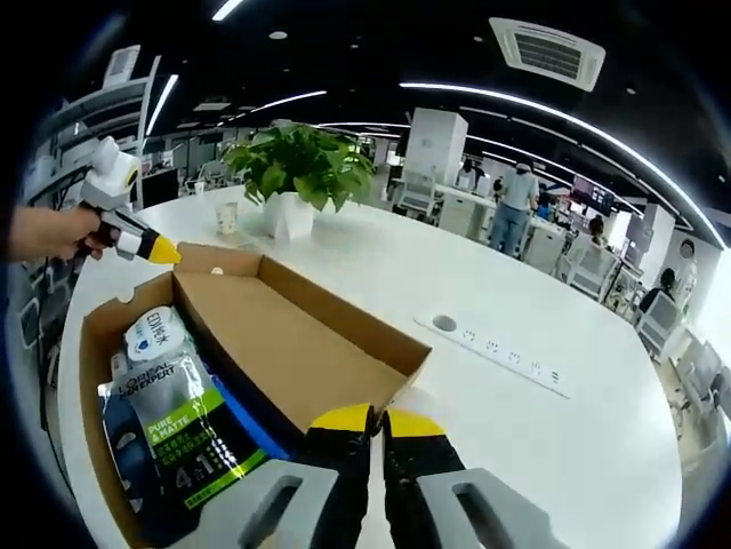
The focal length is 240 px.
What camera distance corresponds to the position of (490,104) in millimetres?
3193

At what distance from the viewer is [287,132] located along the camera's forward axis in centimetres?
39.3

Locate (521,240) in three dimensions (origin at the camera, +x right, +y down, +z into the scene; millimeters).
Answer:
(1692, -621, 2411)

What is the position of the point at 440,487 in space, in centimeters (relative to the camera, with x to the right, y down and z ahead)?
(1.7, 5.3, 4.9)

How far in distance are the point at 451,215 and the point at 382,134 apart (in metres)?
3.910

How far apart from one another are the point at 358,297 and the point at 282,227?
12.26 inches

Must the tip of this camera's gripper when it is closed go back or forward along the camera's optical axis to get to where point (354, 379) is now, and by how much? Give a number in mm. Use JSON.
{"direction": "forward", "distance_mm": 74}

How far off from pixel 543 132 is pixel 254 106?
6846 mm

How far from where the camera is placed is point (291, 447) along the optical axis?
0.133m

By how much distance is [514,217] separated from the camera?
2196 millimetres

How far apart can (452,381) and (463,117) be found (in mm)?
6001

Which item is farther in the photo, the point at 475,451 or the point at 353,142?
the point at 353,142

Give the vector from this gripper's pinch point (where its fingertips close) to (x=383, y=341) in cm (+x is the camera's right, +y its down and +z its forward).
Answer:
(-0.4, -0.5, 12.3)

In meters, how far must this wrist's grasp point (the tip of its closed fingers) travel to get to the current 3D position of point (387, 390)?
0.080

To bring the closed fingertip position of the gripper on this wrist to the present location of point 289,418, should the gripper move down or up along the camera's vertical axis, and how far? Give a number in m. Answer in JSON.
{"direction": "down", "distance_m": 0.019}

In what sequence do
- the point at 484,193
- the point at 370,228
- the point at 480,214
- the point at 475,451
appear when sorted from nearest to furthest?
1. the point at 475,451
2. the point at 370,228
3. the point at 480,214
4. the point at 484,193

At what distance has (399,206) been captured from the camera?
322.2 cm

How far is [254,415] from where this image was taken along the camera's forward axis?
148mm

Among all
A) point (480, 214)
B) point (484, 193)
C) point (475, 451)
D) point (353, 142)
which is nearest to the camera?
point (475, 451)

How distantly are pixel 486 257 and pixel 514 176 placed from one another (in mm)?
2006

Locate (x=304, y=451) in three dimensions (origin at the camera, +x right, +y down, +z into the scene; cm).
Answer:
(-2.5, 5.4, 6.8)

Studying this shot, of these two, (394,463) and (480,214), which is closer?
(394,463)

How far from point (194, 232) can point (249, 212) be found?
0.863ft

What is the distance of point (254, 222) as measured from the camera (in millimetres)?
683

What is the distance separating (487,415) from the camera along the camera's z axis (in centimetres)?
23.5

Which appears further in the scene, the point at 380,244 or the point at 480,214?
the point at 480,214

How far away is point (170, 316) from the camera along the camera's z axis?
0.659 feet
